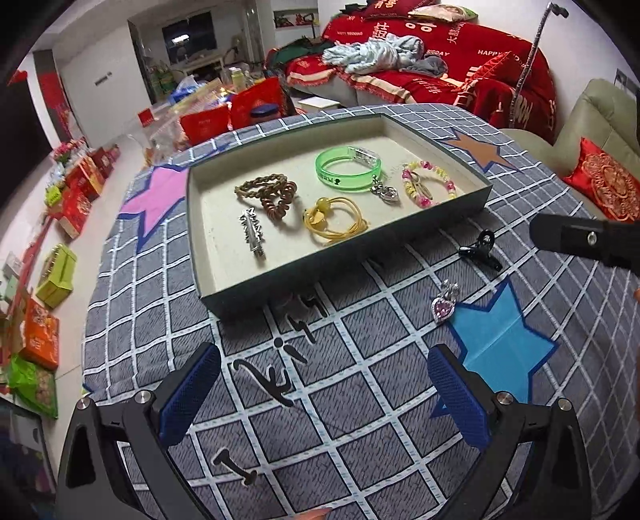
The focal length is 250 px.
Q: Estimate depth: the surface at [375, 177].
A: 238 millimeters.
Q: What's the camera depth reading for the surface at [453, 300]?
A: 162 millimeters.
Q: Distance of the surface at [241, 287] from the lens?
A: 154 millimeters.
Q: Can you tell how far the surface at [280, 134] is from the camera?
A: 282 millimeters.
